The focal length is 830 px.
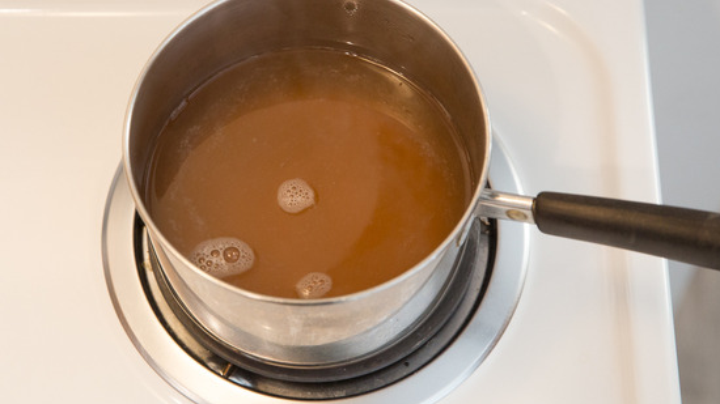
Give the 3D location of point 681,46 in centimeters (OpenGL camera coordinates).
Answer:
(28, 14, -75)

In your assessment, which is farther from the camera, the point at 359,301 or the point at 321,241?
the point at 321,241

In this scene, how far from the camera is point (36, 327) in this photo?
51cm

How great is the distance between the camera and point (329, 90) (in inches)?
23.2

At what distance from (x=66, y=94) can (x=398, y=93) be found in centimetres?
24

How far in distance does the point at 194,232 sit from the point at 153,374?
0.31 feet

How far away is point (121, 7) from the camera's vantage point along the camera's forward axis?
1.96 feet

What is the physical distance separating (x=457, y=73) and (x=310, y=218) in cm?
13

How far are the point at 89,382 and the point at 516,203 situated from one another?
277 millimetres

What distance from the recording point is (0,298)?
1.69ft

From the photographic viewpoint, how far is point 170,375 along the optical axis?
1.66 ft

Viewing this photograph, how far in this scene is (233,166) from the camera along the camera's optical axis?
0.56m

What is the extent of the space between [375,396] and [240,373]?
9 centimetres

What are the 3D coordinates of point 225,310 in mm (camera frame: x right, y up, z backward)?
(-79, -64, -480)

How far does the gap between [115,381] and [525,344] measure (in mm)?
255

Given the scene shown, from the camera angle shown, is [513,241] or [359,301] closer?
[359,301]

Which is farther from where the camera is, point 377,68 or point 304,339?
point 377,68

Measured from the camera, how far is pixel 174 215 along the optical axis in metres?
0.54

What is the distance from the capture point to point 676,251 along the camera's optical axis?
439 mm

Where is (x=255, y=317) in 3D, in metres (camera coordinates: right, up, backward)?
(-0.06, -0.06, -0.46)

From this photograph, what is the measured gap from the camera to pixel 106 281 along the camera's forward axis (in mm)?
526
